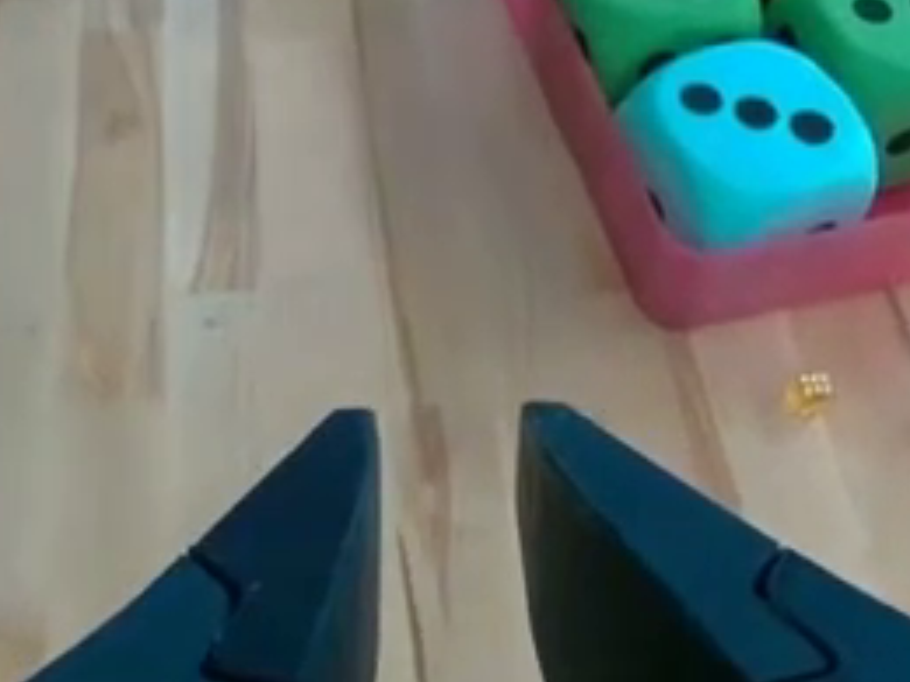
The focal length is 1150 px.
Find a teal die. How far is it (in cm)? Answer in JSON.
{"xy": [743, 127], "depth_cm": 43.8}
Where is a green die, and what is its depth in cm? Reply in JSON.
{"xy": [883, 15], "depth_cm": 47.4}
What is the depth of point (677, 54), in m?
0.48
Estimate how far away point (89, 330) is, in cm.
48.4
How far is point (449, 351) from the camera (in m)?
0.48
